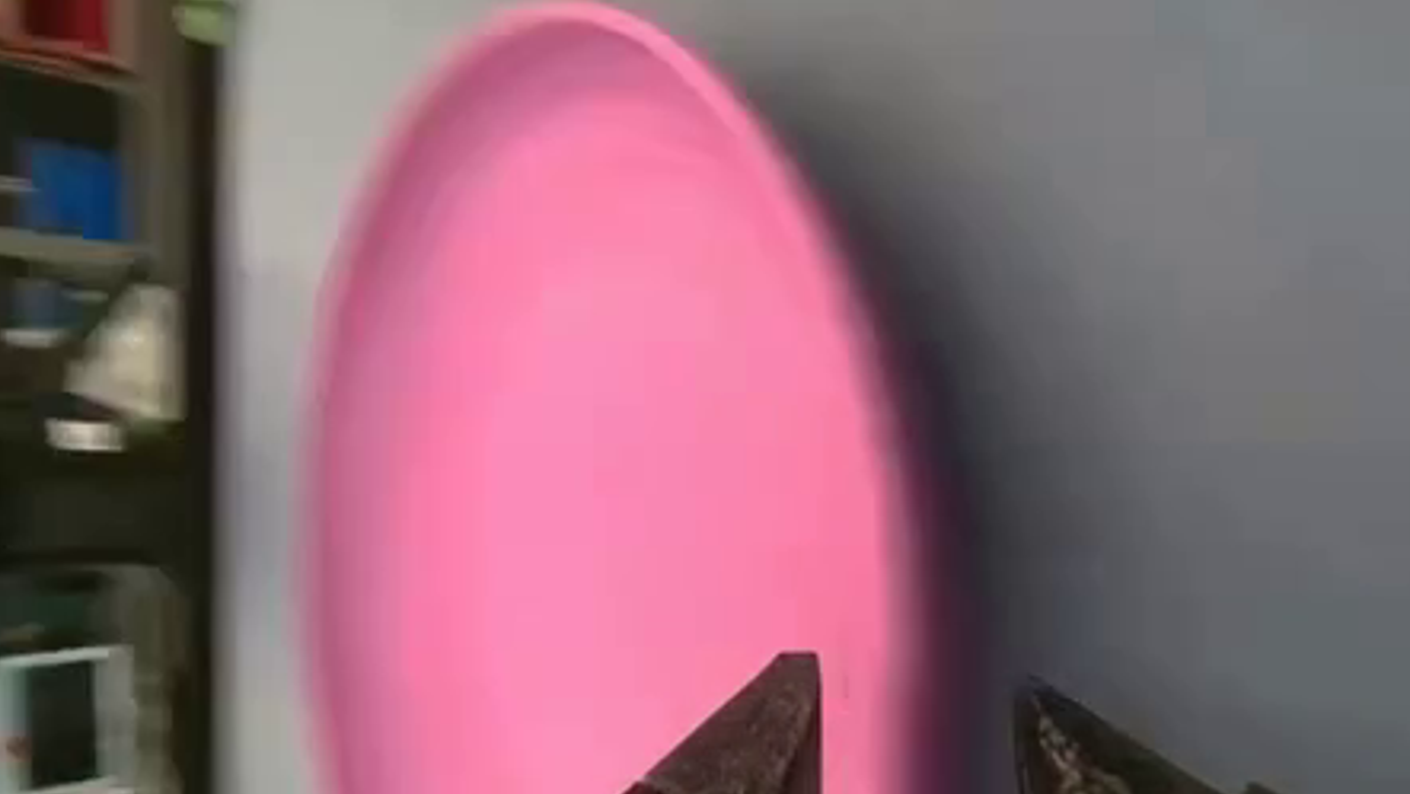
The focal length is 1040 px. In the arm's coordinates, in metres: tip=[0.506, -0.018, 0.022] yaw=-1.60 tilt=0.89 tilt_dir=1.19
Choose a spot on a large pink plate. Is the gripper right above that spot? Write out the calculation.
Large pink plate: pixel (617, 521)
Where the gripper would land: (1066, 651)
Gap right in the picture ≈ -0.092 m
Gap up in the picture ≈ 0.009 m
Picture right, in the arm's axes = (cos(yaw), sin(yaw)) = (cos(-1.60), sin(-1.60)) = (-0.029, -1.000)
Picture up, in the arm's axes = (-sin(yaw), cos(yaw)) = (1.000, -0.029)
Move = gap right × picture right + gap up × picture up = -0.092 × (-0.029, -1.000) + 0.009 × (1.000, -0.029) = (0.012, 0.092) m
New position = tip + move = (0.506, -0.018) + (0.012, 0.092) = (0.518, 0.074) m
Length of the move = √(0.012² + 0.092²) = 0.093 m
Lined up (within 0.02 m)? 0.093 ≥ 0.02, so no
